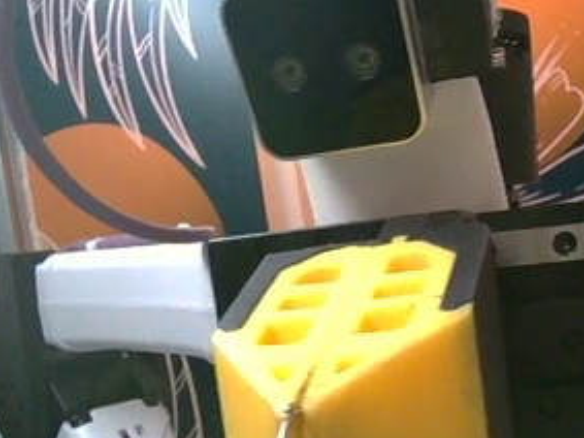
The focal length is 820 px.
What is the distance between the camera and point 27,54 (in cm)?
79.3

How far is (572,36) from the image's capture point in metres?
0.710

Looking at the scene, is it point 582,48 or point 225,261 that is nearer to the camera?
point 225,261

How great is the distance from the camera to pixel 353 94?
0.195m

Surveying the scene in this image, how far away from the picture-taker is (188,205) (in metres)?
0.759

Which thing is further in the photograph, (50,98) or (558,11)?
(50,98)

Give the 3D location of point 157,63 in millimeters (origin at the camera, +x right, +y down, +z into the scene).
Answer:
(-117, -137, 771)

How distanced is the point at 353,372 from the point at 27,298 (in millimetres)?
392

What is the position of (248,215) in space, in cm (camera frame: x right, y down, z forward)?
(-3.7, -0.1, 74.9)

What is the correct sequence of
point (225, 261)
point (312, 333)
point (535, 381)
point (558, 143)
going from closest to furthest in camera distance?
point (312, 333) → point (535, 381) → point (225, 261) → point (558, 143)

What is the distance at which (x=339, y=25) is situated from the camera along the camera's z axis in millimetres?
189

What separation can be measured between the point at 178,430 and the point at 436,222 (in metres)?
0.578

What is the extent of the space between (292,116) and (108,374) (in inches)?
13.59

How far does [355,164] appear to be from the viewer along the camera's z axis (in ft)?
0.702

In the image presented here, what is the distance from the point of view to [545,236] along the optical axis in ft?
0.639

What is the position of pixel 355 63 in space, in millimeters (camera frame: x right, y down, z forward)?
(15, -35, 191)

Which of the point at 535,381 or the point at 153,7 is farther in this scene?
the point at 153,7

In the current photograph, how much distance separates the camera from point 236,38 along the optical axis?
19.5 centimetres

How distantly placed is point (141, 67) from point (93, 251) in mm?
339

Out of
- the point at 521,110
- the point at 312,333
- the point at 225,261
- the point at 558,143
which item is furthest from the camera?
the point at 558,143

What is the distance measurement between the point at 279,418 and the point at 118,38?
0.697 m

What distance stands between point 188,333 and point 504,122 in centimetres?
19.1

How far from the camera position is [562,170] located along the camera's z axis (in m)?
0.705
